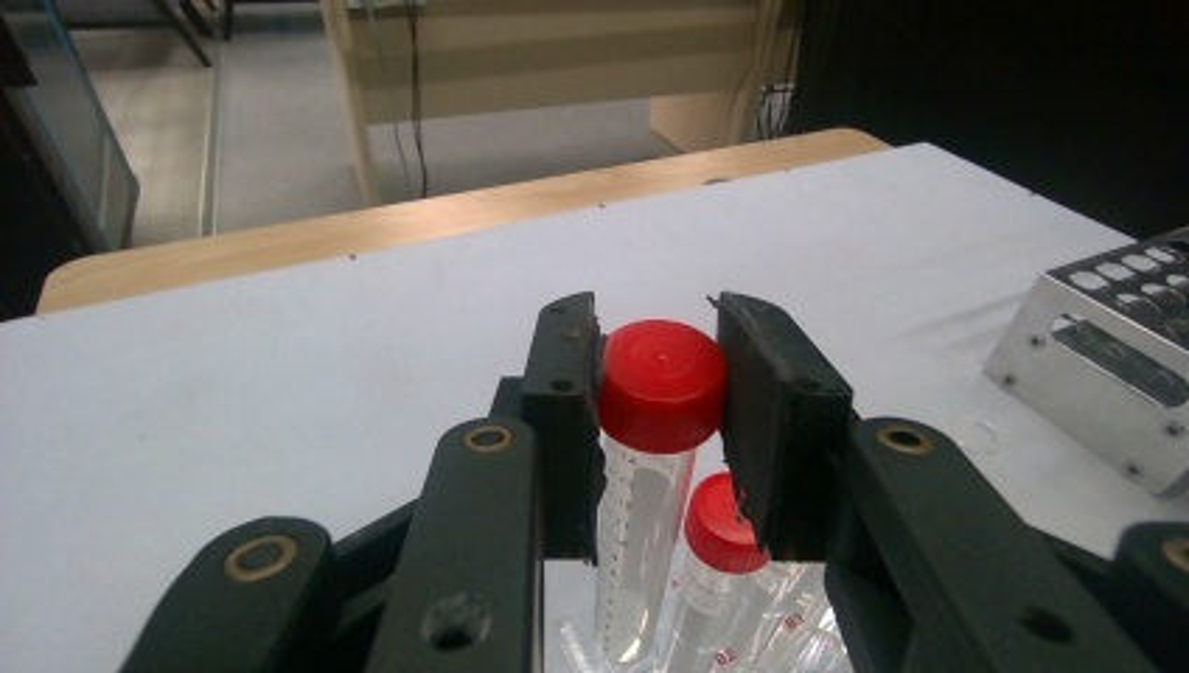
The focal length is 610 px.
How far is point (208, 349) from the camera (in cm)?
35.2
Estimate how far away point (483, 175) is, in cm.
207.2
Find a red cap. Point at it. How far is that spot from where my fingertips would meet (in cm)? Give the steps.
Where the fingertips would meet: at (648, 346), depth ≈ 11.2 cm
Red cap: at (719, 536), depth ≈ 12.0 cm
Forward = object depth - fingertip depth = 12.0 - 11.2 = 0.8 cm
Right of the fingertips ≈ 1.5 cm
Down from the fingertips ≈ 3.8 cm
Straight-line distance = √(forward² + right² + down²) = √(0.8² + 1.5² + 3.8²) = 4.2 cm
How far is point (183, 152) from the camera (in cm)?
214.8
